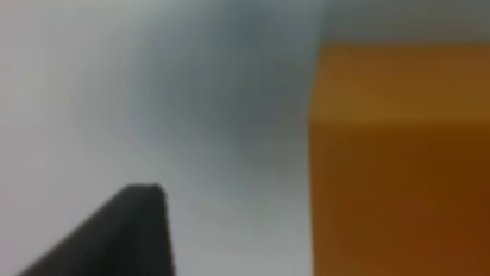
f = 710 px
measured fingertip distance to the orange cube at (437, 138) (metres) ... 0.021
